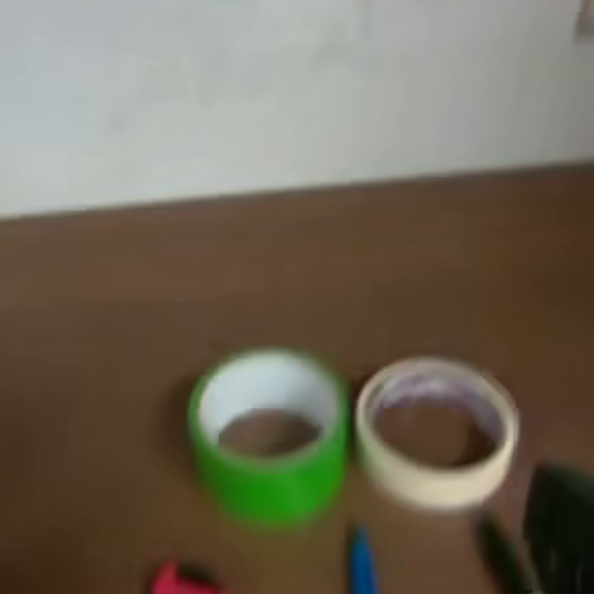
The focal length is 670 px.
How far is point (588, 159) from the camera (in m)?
0.65
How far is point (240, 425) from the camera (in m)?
0.43
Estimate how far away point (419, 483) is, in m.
0.37
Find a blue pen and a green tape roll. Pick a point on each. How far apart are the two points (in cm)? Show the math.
Blue pen: at (364, 564), depth ≈ 34.4 cm
Green tape roll: at (275, 489), depth ≈ 35.7 cm
Difference in the image plane ≈ 5.6 cm
Depth difference = 35.7 - 34.4 = 1.3 cm
Distance = √(difference in the image plane² + depth difference²) = √(5.6² + 1.3²) = 5.7 cm
